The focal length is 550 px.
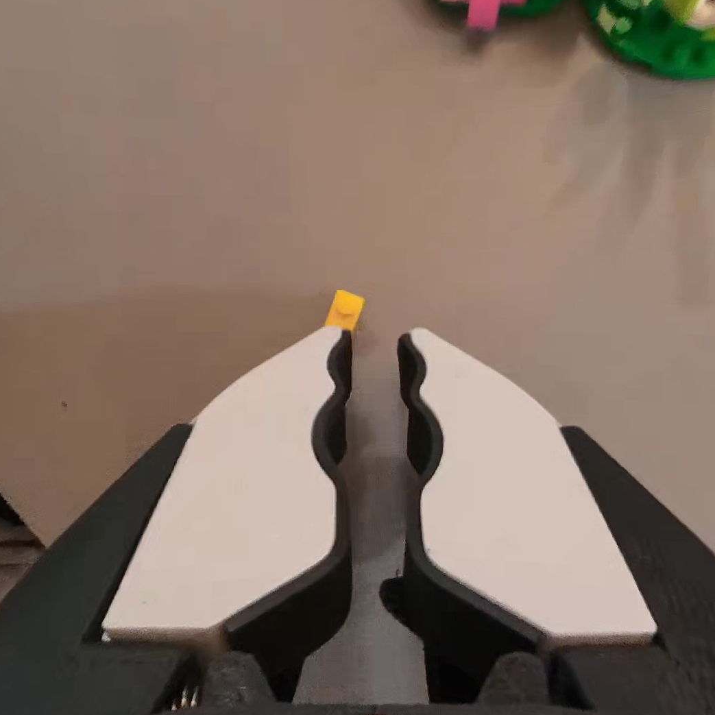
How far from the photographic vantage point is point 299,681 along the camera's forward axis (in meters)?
0.146

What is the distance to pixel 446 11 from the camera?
0.167 meters

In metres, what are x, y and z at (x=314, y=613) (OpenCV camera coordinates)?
(-0.005, 0.033, 0.071)

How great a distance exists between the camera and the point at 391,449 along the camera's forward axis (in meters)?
0.152

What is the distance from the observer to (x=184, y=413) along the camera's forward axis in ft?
0.516

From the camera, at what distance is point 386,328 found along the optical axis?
15.6cm

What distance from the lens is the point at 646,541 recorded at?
0.072 metres

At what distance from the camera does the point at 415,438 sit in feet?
0.340

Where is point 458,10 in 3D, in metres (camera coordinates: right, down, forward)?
(0.031, -0.103, 0.167)

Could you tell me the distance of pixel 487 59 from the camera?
0.538 ft

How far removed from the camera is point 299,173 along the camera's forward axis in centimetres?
16.4
